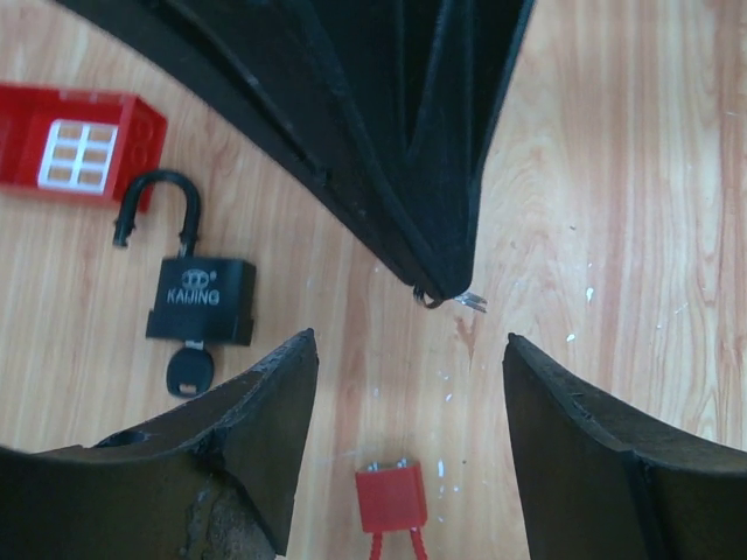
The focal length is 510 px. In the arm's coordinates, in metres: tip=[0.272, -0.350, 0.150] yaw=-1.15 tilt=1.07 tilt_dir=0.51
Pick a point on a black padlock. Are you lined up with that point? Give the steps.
Black padlock: pixel (204, 292)
Where the gripper would land if lowered straight down: (450, 357)
Error right in the image ≈ -0.130 m
Error up in the image ≈ 0.033 m
Image right, in the arm's axes = (cos(yaw), sin(yaw)) = (cos(-1.15), sin(-1.15)) = (0.408, -0.913)
Image up, in the arm's axes = (-sin(yaw), cos(yaw)) = (0.913, 0.408)
Move = error right * image right + error up * image up = -0.130 * (0.408, -0.913) + 0.033 * (0.913, 0.408) = (-0.023, 0.132) m
Target = tip + move = (0.272, -0.350) + (-0.023, 0.132) = (0.249, -0.218) m
Distance to move = sqrt((-0.023)^2 + 0.132^2) = 0.134 m
Lined up (within 0.02 m)? 0.134 >= 0.02, so no
